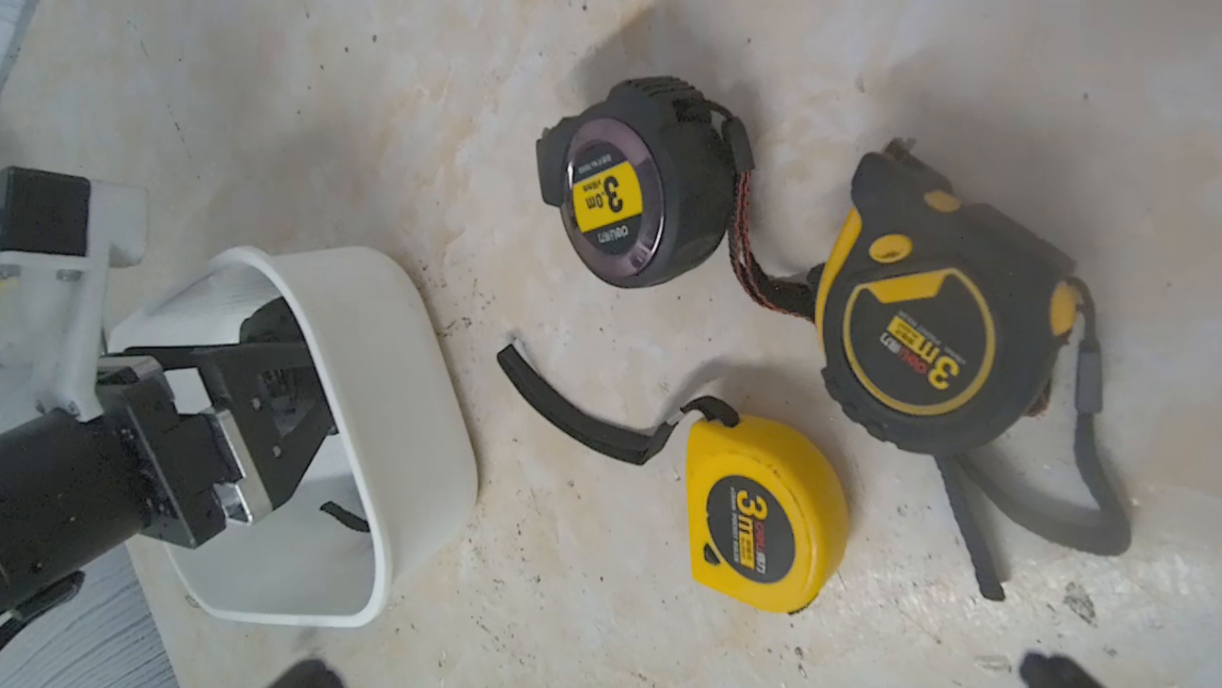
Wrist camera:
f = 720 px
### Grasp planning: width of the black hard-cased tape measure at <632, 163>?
6.3 centimetres

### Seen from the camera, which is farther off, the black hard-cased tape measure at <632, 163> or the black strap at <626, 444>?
the black strap

